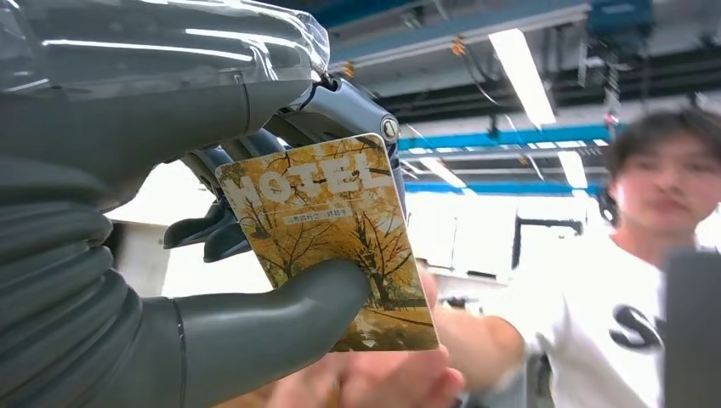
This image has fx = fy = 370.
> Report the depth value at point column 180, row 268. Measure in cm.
49.0 cm
